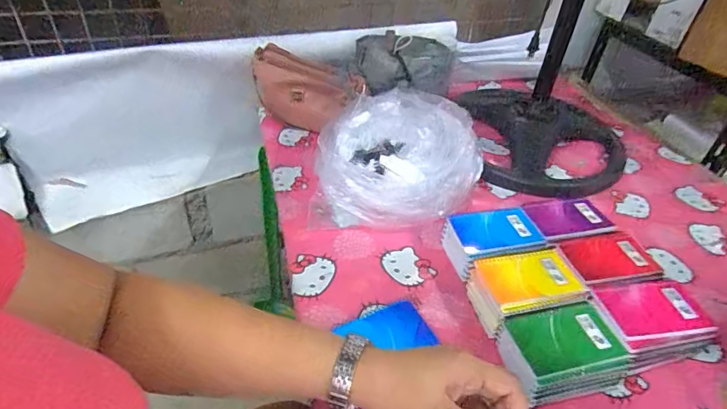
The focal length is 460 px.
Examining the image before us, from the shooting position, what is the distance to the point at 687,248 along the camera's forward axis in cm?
78.7

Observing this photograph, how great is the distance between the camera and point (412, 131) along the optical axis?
0.820 meters

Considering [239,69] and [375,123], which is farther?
[239,69]

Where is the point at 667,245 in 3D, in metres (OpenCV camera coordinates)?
(0.525, 0.070, 0.791)

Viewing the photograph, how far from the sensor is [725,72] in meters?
0.962

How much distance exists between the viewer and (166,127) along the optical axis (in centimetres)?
102.4

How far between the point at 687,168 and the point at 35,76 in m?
1.331

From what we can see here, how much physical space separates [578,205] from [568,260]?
13.8cm

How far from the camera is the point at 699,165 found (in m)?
0.981

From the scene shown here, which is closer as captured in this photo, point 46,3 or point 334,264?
point 334,264

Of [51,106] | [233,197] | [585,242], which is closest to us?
[585,242]

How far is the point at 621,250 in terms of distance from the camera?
67.6 centimetres

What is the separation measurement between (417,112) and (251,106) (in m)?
0.390

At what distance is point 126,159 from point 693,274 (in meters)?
1.132

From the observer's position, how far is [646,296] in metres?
0.617

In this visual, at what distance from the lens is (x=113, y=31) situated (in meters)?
0.899

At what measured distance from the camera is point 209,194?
3.827 ft

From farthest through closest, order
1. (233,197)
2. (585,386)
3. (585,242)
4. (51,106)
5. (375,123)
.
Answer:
1. (233,197)
2. (51,106)
3. (375,123)
4. (585,242)
5. (585,386)

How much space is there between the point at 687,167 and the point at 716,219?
166mm

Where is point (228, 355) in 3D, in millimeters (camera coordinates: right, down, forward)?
(-103, 115, 349)

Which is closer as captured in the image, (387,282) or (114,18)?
(387,282)

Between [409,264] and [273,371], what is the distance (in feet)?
1.296

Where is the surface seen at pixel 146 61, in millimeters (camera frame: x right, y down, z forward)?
(-440, -291, 929)
